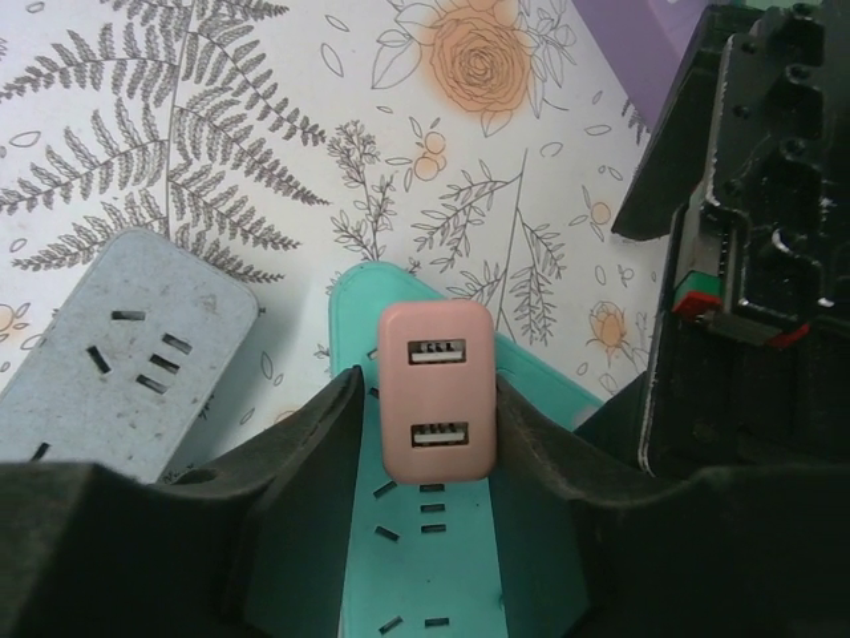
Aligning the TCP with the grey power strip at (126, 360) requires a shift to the left.
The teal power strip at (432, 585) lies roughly 6.2 cm from the fingertips.
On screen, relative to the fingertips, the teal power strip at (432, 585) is lower.
